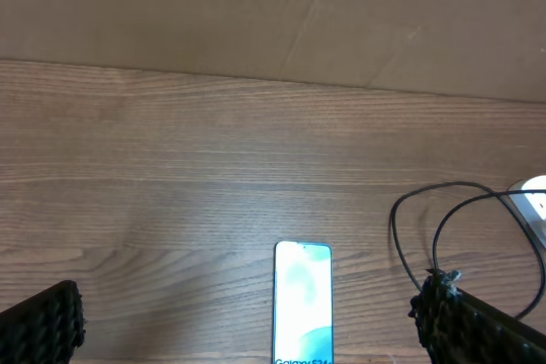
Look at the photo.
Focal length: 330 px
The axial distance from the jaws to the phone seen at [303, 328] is 21.4 cm.
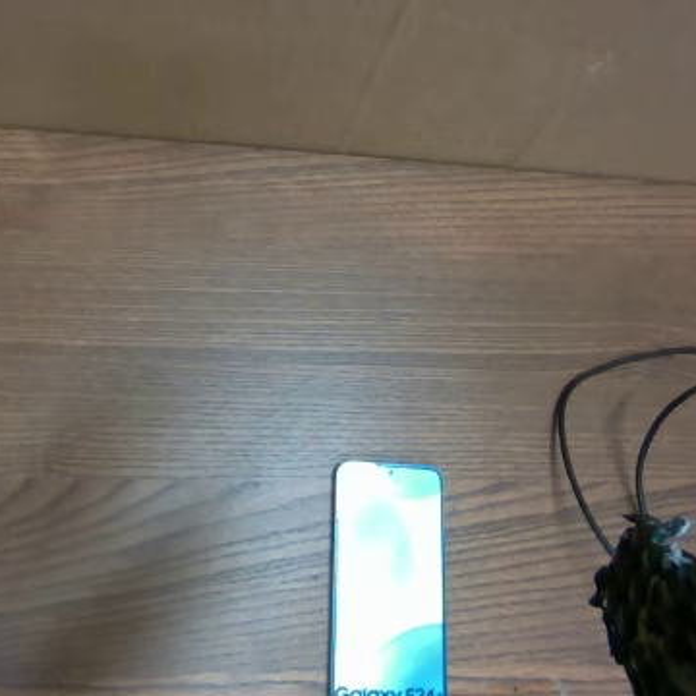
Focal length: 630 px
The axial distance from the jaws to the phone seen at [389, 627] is 21.4 cm.
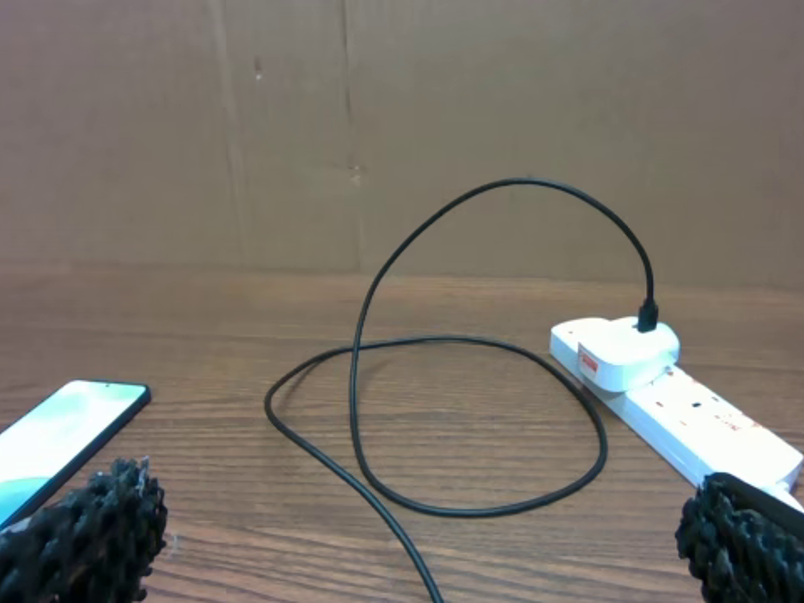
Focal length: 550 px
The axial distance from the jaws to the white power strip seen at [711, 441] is 19.9 cm.
